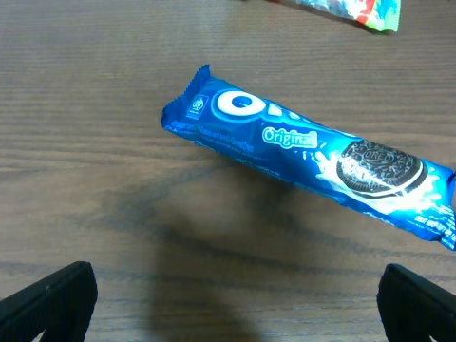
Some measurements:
does the Oreo packet located at (382, 181) fall within 0.2 m of gripper tips
Return JSON. Answer: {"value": true}
